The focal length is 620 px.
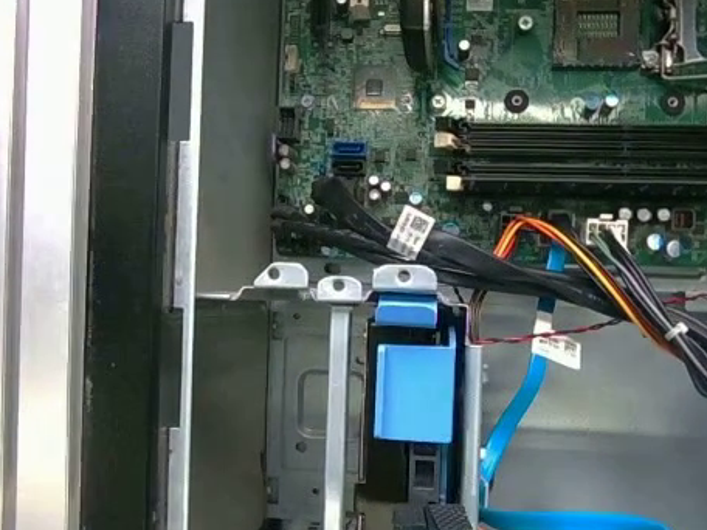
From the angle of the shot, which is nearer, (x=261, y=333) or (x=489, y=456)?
(x=489, y=456)

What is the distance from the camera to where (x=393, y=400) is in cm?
16.5

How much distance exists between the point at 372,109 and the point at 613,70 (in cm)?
11.9

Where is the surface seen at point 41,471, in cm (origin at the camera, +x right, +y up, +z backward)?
(-17.8, -11.8, -35.2)

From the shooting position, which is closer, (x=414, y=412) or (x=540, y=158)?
(x=414, y=412)

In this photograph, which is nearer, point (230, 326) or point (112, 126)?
point (112, 126)

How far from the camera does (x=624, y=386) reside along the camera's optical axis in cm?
30.6

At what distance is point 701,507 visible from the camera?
297 millimetres

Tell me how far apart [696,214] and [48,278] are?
34.6 cm

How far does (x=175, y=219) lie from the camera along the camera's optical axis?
0.545 ft

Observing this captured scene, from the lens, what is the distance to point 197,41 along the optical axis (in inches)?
6.62

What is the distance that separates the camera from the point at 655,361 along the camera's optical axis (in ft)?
0.999

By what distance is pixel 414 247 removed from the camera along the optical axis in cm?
24.1

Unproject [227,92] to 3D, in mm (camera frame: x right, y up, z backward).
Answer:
(-46, 62, -229)

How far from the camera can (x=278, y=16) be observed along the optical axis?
321mm

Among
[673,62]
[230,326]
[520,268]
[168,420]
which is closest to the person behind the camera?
[168,420]

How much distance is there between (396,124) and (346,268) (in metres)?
0.077

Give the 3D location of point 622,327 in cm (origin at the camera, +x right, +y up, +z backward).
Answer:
(13.8, -3.2, -30.7)

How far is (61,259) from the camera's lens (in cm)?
35.7

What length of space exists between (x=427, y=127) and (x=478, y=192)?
0.139 ft

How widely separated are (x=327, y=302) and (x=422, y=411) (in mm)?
39

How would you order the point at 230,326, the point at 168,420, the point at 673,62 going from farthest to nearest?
the point at 673,62, the point at 230,326, the point at 168,420

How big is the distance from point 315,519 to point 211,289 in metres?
0.178
